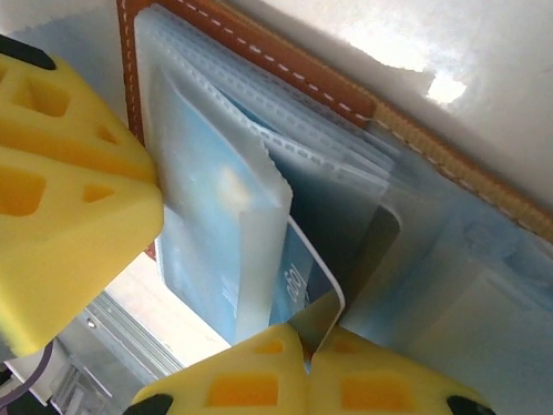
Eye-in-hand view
camera range to the lifted pocket seen at x=216, y=223 - 90mm
jaw tip to the blue credit card seen at x=305, y=281 distance - 24mm
the lifted pocket seen at x=216, y=223 left-right relation to gripper - left
tool-frame up/down offset to the lifted pocket seen at x=216, y=223 - 26mm up
